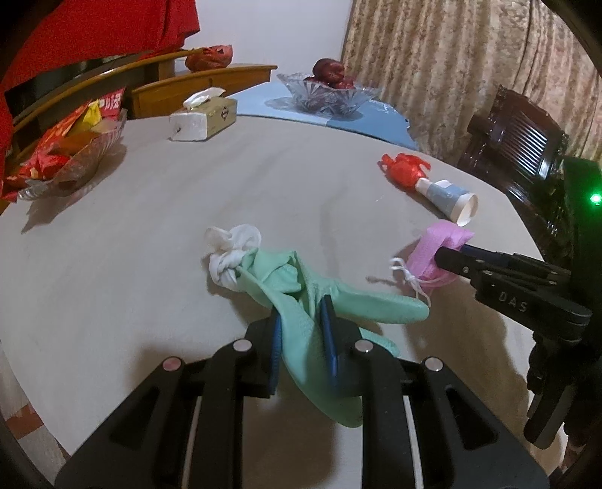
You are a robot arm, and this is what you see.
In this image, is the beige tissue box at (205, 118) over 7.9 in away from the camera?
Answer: yes
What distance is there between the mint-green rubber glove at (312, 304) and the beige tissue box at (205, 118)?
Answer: 14.1 in
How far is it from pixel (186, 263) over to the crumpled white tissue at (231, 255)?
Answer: 2.9 in
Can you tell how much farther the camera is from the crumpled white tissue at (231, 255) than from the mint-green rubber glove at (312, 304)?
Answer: 0.8 in
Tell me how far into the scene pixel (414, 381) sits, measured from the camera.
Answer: 2.4 in
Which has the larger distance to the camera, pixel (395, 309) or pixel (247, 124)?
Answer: pixel (247, 124)
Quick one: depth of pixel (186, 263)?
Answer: 7.0 in
